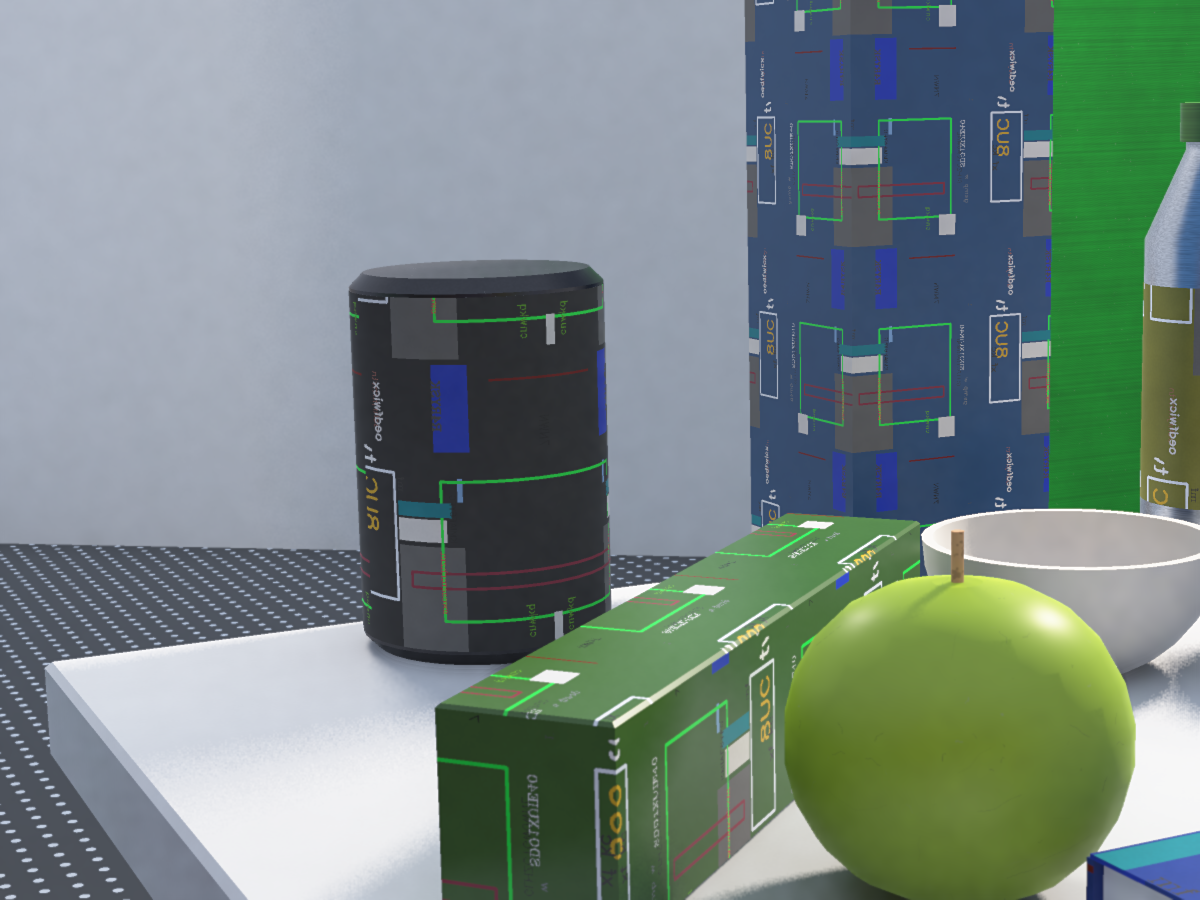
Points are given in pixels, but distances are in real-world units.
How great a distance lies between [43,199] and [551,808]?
3.90 m

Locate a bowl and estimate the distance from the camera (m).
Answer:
(1099, 596), 0.546 m

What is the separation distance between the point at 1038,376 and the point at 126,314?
11.873 feet

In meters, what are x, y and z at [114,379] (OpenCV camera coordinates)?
(-0.949, -0.138, 4.139)

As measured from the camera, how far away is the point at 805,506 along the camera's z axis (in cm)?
66.3

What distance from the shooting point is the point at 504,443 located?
58.8cm

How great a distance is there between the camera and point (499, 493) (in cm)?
59.0

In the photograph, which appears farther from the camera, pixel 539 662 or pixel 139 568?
pixel 139 568

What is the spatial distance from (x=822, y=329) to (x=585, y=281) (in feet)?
0.28

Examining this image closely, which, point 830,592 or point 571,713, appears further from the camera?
point 830,592

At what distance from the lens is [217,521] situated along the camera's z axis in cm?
414.6

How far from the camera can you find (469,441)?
0.59m

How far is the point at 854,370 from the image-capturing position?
630 millimetres

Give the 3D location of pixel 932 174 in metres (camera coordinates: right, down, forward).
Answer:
(0.099, -0.082, 0.632)

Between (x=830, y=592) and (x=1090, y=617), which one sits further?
(x=1090, y=617)

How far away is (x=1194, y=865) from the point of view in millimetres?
383

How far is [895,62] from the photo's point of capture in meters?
0.62

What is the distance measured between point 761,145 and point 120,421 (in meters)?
3.62
